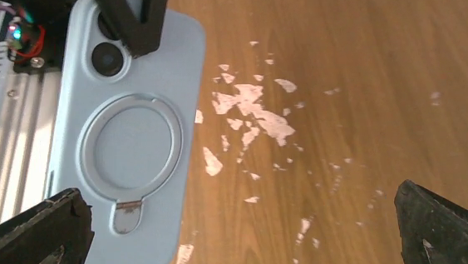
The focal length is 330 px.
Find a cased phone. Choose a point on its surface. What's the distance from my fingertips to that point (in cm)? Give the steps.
Where the fingertips would meet: at (243, 205), depth ≈ 9.6 cm
Cased phone: at (125, 127), depth ≈ 16.4 cm
Forward = object depth - fingertip depth = 16.4 - 9.6 = 6.8 cm
Right of the fingertips ≈ -5.9 cm
Down from the fingertips ≈ -1.6 cm
Distance = sqrt(forward^2 + right^2 + down^2) = sqrt(6.8^2 + (-5.9)^2 + (-1.6)^2) = 9.1 cm
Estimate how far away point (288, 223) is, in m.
0.329
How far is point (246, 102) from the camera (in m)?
0.393
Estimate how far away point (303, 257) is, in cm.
31.4
